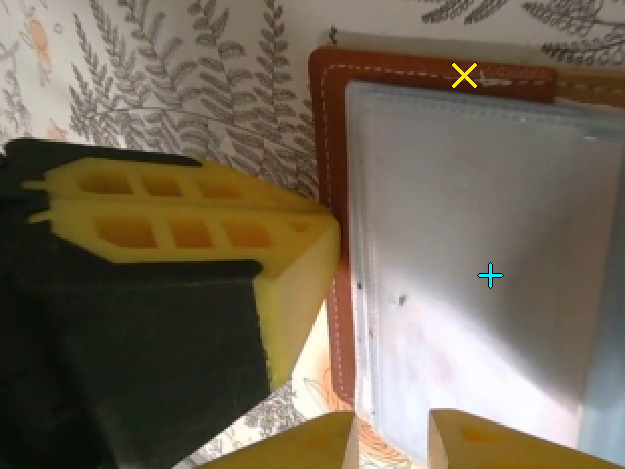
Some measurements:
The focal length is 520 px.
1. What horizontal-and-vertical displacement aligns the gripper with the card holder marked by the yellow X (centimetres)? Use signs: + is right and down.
(1.4, -5.8)
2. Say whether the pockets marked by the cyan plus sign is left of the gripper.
no
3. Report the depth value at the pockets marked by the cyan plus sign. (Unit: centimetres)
10.6
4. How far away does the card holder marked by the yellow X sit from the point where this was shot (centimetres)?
10.0
